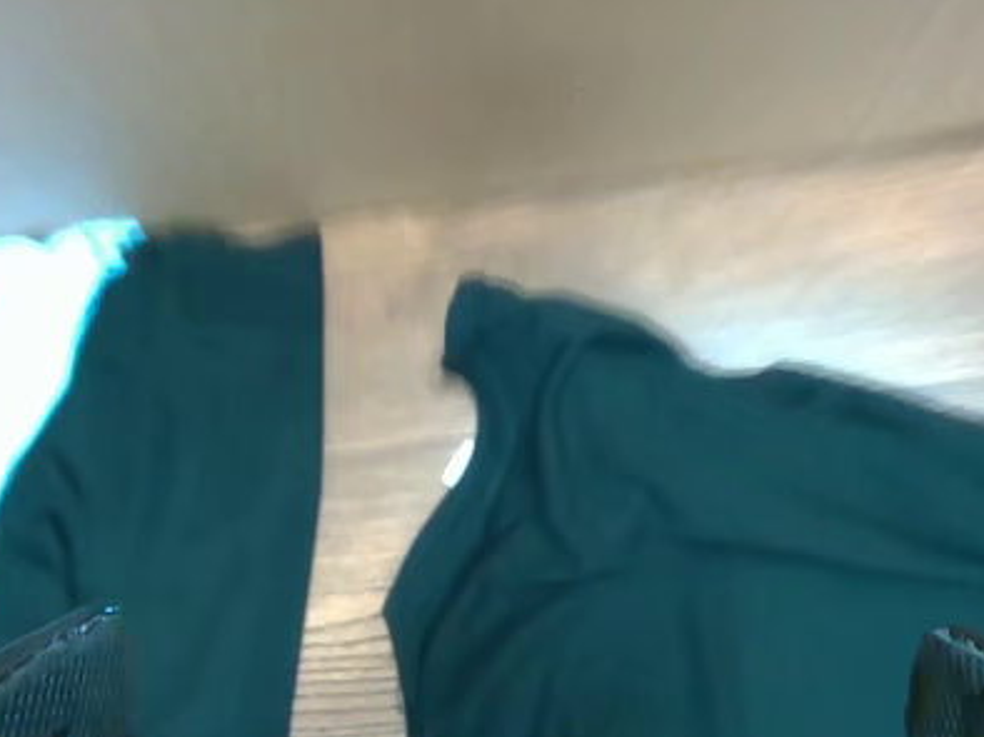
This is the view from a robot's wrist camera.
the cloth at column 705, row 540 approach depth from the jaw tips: 0.302m.
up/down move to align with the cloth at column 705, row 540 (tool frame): Down 0.222m.
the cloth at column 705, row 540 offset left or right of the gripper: Right 0.102m.
